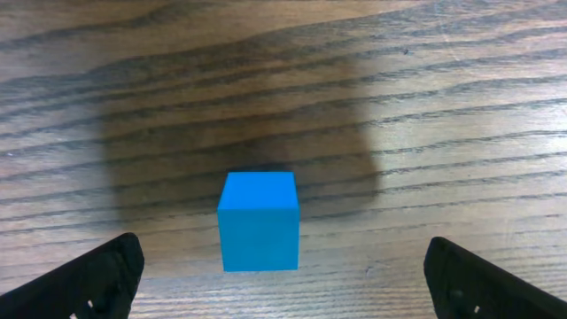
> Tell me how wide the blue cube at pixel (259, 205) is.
1.0 in
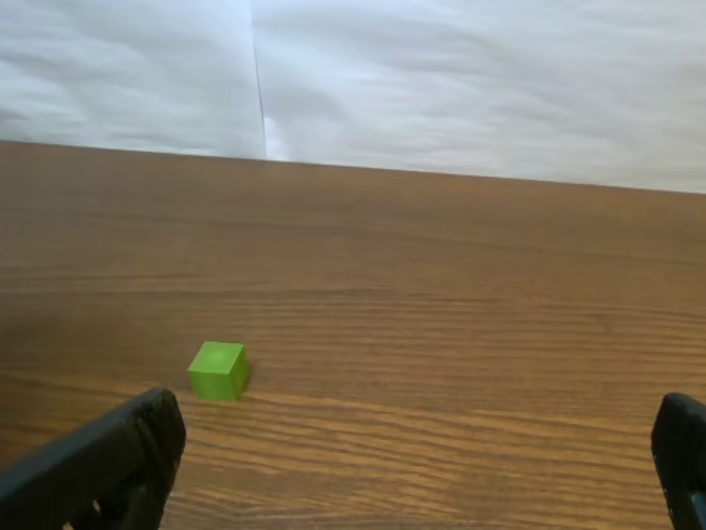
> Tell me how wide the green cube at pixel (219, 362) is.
1.4 in
